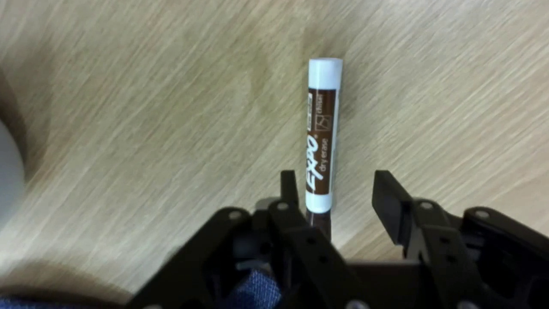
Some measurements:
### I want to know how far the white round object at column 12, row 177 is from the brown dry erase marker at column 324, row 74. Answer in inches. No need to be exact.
7

